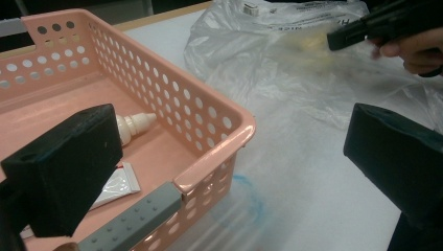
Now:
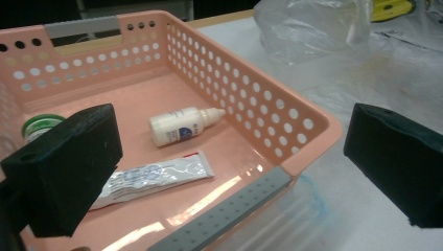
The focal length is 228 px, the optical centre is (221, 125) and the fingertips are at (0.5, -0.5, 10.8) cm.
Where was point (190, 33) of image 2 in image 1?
[110, 33]
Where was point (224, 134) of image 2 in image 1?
[157, 140]
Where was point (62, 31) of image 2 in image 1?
out of view
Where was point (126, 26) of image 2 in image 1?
[37, 29]
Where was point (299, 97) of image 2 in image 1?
[214, 94]
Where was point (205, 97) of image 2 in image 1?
[138, 102]
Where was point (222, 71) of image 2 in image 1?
[144, 72]
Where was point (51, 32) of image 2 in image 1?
out of view
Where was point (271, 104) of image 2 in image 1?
[191, 103]
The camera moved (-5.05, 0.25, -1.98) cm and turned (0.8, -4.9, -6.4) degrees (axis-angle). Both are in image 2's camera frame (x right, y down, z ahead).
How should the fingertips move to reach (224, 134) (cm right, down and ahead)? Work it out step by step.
Same point in image 1: (157, 140)
Lens distortion: small
Without the rotation = (157, 140) rotated by (-0.8, 4.9, 6.4) degrees = (176, 137)
Disparity in x = 176 - 224 = -48 px
Pixels from centre = 176 - 221 = -45 px
Depth = (focal length * move right - pixels from centre * move ahead) / disparity = (228 * (-5.05) - (-45) * (-1.98)) / (-48) = (-1151.4 - 89.1) / (-48) = -1240.5 / (-48) = 25.8 cm
Right of the camera = (x - centre x) * depth / focal length = (224 - 221) * 25.8 / 228 = 0.3 cm
Down from the camera = (y - centre y) * depth / focal length = (134 - 125) * 25.8 / 228 = 1.0 cm
Offset = (right, down, depth) - fingertips = (0.3, 1.0, 25.8) - (0.5, -0.5, 10.8) = (-0.2, 1.5, 15.0) cm
If I closed now, would that point be between the fingertips? no
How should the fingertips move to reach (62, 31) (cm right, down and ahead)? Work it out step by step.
Same point in image 1: out of view, so can't triangulate
Depth: about 26.2 cm
Right of the camera: about -18.6 cm
Down from the camera: about -10.9 cm
Offset = (right, down, depth) - fingertips = (-18.6, -10.9, 26.2) - (0.5, -0.5, 10.8) = (-19.1, -10.4, 15.4) cm
If I closed now, would that point be between the fingertips? no
